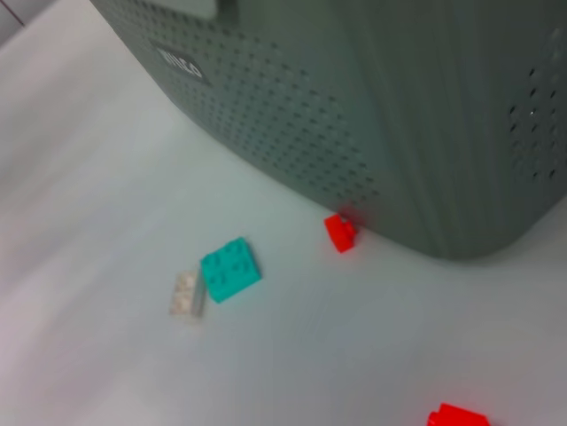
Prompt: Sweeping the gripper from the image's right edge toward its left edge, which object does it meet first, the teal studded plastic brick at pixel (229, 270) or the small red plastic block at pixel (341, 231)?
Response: the small red plastic block

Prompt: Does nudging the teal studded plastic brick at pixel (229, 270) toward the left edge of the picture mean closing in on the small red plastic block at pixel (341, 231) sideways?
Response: no

